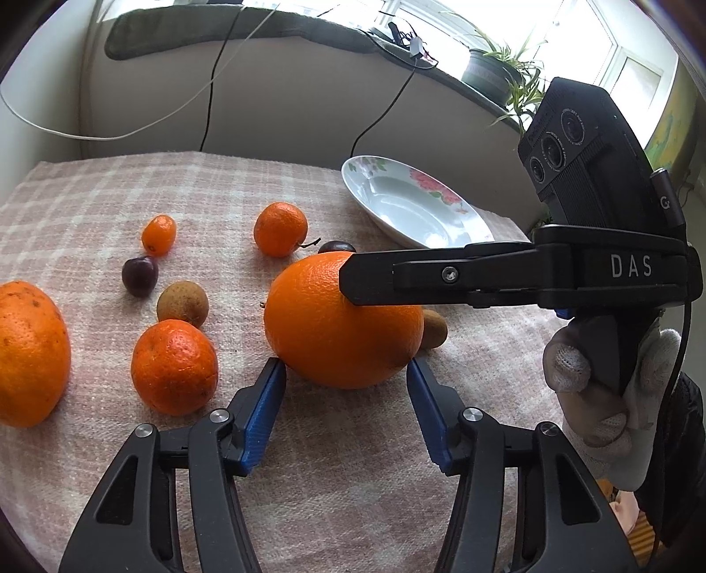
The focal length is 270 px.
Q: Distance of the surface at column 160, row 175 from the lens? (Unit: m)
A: 0.194 meters
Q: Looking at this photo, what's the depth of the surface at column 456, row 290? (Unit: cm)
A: 7.7 centimeters
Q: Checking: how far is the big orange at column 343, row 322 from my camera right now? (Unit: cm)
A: 10.0 centimeters
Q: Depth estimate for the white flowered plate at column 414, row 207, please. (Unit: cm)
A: 30.0 centimeters
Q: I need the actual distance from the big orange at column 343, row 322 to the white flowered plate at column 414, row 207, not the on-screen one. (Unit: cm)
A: 24.2 centimeters
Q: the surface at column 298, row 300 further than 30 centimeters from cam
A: no
